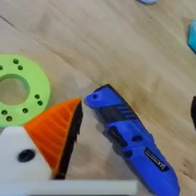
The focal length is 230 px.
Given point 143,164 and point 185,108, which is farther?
point 185,108

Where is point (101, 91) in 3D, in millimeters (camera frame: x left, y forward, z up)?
(-6, 317, 9)

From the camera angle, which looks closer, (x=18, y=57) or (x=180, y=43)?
(x=18, y=57)

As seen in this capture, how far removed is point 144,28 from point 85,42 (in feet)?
0.407

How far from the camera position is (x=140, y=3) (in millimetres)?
422

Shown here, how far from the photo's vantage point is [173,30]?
0.446 m

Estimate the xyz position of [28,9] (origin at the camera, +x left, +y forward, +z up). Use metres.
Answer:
(0.093, 0.333, 0.122)

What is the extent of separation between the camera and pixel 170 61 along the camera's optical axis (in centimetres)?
42.7

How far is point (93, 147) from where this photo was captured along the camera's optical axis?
0.335m

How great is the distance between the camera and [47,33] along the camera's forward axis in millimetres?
337

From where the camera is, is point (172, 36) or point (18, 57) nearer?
point (18, 57)

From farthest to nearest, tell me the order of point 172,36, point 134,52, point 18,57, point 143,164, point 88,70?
1. point 172,36
2. point 134,52
3. point 88,70
4. point 143,164
5. point 18,57

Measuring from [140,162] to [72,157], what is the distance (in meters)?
0.093

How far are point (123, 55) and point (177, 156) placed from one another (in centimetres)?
20.2

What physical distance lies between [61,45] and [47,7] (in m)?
0.059

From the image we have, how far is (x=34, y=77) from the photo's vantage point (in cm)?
29.9

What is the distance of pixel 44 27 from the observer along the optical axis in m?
0.337

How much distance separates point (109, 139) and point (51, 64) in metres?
0.136

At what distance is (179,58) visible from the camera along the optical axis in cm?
43.9

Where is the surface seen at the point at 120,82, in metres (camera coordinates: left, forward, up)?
(-0.036, 0.372, 0.026)

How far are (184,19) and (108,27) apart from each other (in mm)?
189

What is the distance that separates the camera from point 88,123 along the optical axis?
0.338 meters

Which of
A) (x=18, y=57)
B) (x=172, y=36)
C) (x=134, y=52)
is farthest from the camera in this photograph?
(x=172, y=36)
